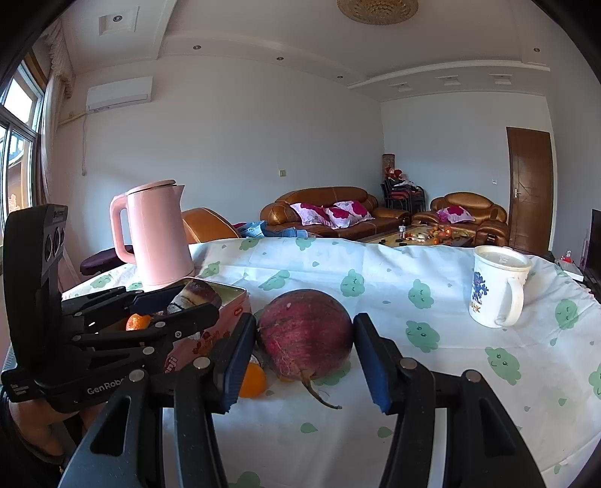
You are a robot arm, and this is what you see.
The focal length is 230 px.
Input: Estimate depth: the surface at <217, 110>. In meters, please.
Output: Estimated at 2.220 m.
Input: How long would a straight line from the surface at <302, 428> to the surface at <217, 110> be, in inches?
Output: About 118.7 in, straight-line.
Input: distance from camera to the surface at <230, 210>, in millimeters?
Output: It's roughly 2644 mm from the lens.
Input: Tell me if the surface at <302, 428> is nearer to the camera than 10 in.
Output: Yes.
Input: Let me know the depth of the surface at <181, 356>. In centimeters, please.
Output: Estimated at 20.2 cm.
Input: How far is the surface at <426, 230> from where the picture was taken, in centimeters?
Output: Looks like 202.6 cm.
